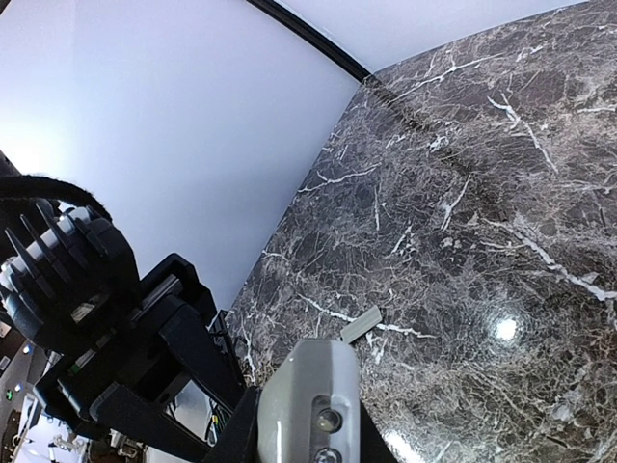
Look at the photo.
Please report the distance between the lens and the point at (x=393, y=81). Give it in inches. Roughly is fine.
24 inches.
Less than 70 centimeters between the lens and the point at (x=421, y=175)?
Yes.
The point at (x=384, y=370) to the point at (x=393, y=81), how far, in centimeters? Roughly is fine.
56 centimeters.
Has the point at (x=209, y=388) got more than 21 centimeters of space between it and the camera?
No.
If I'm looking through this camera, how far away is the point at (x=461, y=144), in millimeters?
361 millimeters.
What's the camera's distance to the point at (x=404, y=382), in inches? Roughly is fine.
11 inches.
